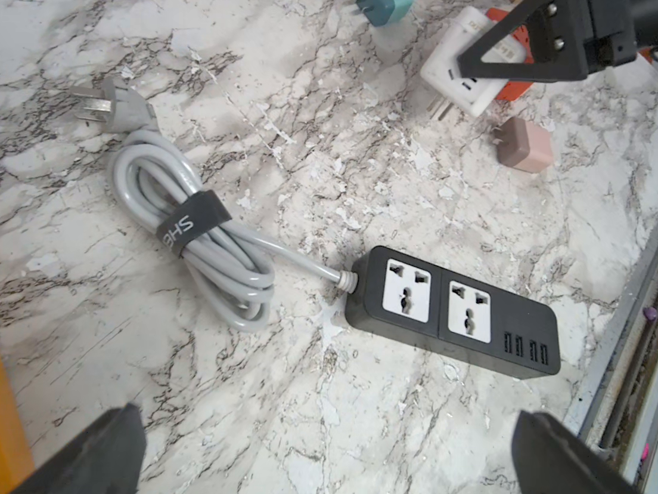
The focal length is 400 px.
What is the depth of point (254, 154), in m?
0.31
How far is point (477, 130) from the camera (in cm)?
40.6
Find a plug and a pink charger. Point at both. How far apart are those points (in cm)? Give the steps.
Plug: pixel (115, 107), depth ≈ 25.4 cm
Pink charger: pixel (525, 141), depth ≈ 38.2 cm
Difference across the image ≈ 32.2 cm
Depth difference = 38.2 - 25.4 = 12.8 cm
Distance = √(difference across the image² + depth difference²) = √(32.2² + 12.8²) = 34.7 cm
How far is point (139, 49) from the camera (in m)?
0.31
